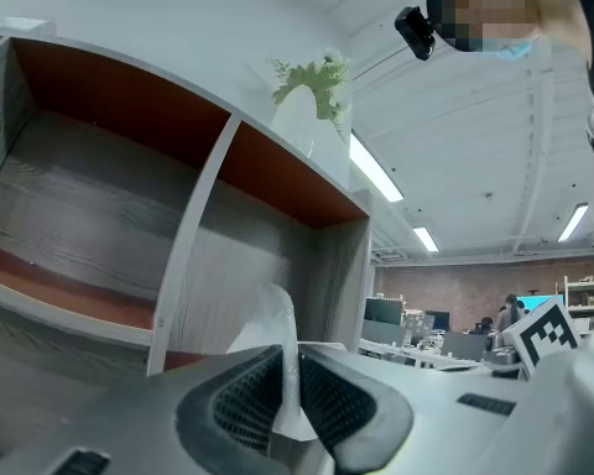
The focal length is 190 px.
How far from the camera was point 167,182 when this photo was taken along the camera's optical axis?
0.728 ft

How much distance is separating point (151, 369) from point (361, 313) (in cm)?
26.7

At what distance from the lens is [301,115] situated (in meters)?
0.271

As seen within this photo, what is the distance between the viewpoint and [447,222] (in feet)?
9.648

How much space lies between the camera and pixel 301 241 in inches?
14.44

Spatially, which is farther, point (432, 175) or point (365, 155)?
point (432, 175)

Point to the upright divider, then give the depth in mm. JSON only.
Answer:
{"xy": [194, 262], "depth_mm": 235}

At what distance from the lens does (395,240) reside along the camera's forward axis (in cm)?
411.9

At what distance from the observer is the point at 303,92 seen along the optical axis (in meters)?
0.295

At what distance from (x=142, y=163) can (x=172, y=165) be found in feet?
0.135

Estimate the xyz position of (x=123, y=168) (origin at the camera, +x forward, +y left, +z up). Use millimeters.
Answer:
(183, 224, 96)

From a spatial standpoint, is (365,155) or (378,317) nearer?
(365,155)

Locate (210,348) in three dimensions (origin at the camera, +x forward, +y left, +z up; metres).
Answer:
(0.226, 0.124, -0.159)

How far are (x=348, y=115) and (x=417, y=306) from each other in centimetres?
499.8

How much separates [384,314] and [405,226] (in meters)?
2.034

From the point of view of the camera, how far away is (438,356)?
1374 millimetres

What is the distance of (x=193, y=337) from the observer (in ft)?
0.705

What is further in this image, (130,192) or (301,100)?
(301,100)
